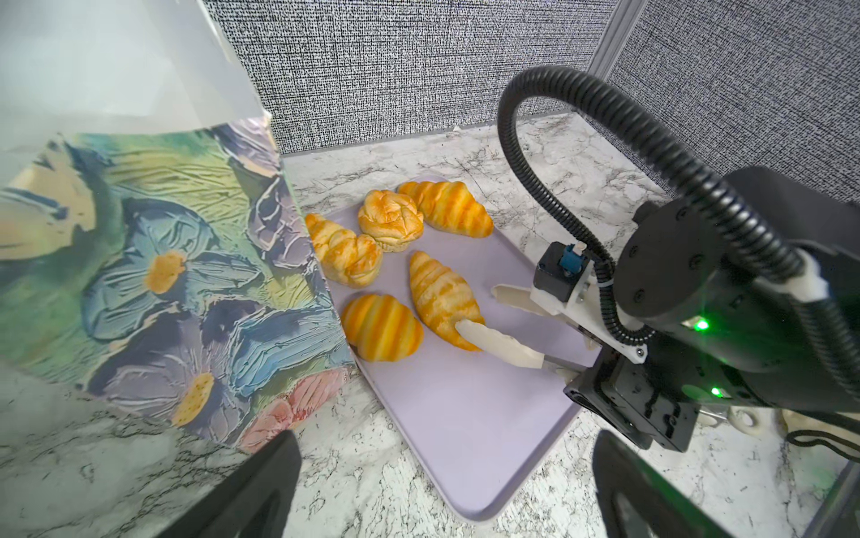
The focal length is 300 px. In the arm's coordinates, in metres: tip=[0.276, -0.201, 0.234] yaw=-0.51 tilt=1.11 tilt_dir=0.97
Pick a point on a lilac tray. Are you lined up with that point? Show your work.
Lilac tray: at (482, 415)
Going straight down, the gripper lands at: (398, 491)
Error right in the picture ≈ 0.084 m
Error up in the picture ≈ 0.062 m
Picture right, in the arm's axes = (cos(yaw), sin(yaw)) = (cos(-0.51), sin(-0.51)) = (0.873, -0.488)
Picture up, in the arm's axes = (-sin(yaw), cos(yaw)) = (0.488, 0.873)
Move = error right × picture right + error up × picture up = 0.084 × (0.873, -0.488) + 0.062 × (0.488, 0.873) = (0.104, 0.013) m
Target = tip + move = (0.276, -0.201) + (0.104, 0.013) = (0.380, -0.188) m
Distance to move = √(0.104² + 0.013²) = 0.105 m
Lined up (within 0.02 m)? 0.105 ≥ 0.02, so no
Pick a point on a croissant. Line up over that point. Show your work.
Croissant: at (443, 297)
Going straight down, the gripper lands at: (398, 491)
Error right in the picture ≈ 0.036 m
Error up in the picture ≈ 0.167 m
Picture right, in the arm's axes = (cos(yaw), sin(yaw)) = (cos(-0.51), sin(-0.51)) = (0.873, -0.488)
Picture up, in the arm's axes = (-sin(yaw), cos(yaw)) = (0.488, 0.873)
Move = error right × picture right + error up × picture up = 0.036 × (0.873, -0.488) + 0.167 × (0.488, 0.873) = (0.113, 0.128) m
Target = tip + move = (0.276, -0.201) + (0.113, 0.128) = (0.389, -0.073) m
Distance to move = √(0.113² + 0.128²) = 0.171 m
Lined up already (within 0.02 m)? 0.171 ≥ 0.02, so no
